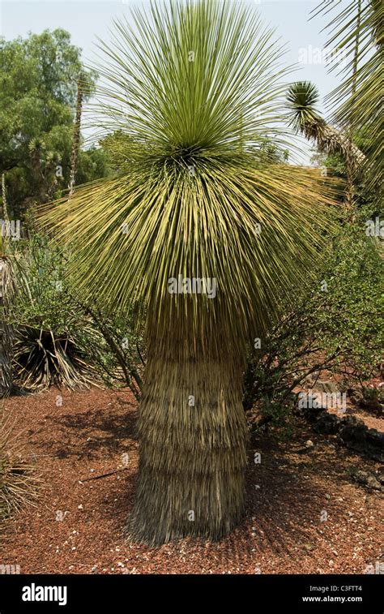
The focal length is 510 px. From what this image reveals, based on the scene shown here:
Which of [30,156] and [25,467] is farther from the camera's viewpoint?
[30,156]

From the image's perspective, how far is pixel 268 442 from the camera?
6805mm

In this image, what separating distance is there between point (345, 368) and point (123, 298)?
3.61 metres

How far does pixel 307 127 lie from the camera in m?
17.1

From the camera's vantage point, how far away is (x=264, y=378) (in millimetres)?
5910

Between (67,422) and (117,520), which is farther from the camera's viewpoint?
(67,422)

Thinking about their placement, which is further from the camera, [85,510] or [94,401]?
[94,401]

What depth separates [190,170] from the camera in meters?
3.76

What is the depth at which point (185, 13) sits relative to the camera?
12.5 ft

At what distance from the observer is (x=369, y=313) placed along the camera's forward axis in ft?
18.3

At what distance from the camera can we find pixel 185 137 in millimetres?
3863

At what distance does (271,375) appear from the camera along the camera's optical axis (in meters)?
5.93

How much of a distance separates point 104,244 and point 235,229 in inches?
38.4

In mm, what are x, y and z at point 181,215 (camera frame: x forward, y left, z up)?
(3533, 70, 629)

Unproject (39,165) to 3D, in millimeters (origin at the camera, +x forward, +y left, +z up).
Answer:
(25000, 7421, 6889)

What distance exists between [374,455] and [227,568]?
10.5ft

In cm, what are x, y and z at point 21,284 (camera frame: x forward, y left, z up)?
(856, 284, 38)

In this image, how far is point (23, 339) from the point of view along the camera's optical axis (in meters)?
9.98

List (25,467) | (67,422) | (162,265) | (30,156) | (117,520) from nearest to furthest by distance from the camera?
1. (162,265)
2. (117,520)
3. (25,467)
4. (67,422)
5. (30,156)

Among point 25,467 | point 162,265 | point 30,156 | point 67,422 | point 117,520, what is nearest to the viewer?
point 162,265

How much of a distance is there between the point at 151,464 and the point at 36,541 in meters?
1.36

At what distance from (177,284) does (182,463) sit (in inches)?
58.7

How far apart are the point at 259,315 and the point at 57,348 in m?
6.59
